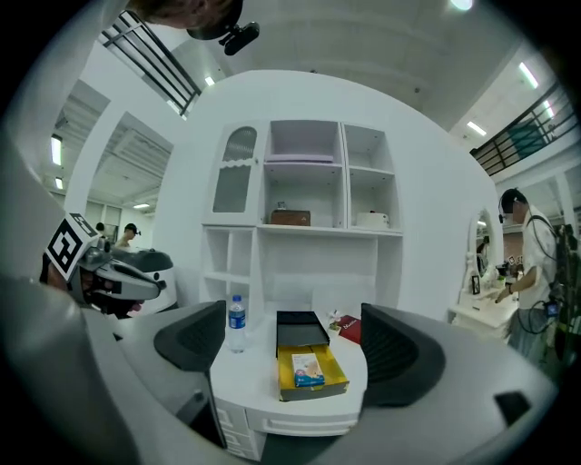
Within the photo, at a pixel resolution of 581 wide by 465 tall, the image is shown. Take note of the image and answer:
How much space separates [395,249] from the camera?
606 mm

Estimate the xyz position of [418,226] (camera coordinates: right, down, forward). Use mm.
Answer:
(876, -52, 743)

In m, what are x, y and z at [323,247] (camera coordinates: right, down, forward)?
(0.202, 0.085, 0.854)

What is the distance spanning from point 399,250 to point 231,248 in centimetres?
100.9

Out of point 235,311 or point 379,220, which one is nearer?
point 235,311

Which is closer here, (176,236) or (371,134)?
(371,134)

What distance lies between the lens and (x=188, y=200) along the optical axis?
1072mm

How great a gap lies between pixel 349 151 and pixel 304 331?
1149 mm

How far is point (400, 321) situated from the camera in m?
0.048

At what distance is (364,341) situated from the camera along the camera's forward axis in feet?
0.221

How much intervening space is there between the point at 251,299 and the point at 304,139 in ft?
3.229

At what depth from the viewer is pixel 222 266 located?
78.4 centimetres

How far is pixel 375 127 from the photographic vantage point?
631mm

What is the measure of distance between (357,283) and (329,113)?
1.416m

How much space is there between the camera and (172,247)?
1041 mm

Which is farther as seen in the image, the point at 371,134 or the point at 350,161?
the point at 350,161

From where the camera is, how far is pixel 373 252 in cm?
80.9

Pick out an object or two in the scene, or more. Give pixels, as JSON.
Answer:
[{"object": "package", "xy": [309, 367]}, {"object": "container", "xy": [341, 374]}]
